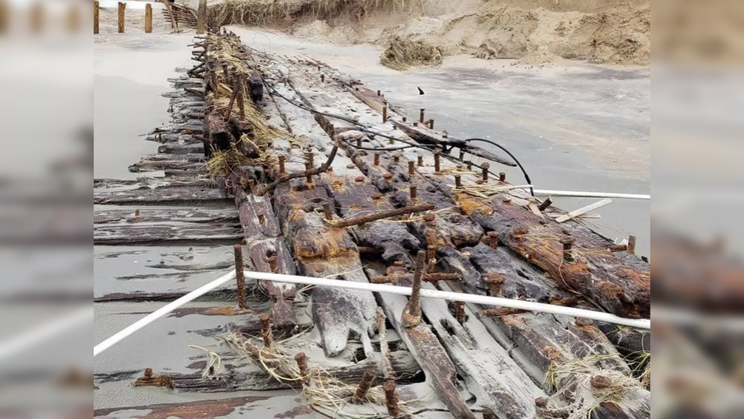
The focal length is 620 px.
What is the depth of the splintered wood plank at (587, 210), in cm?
437.1
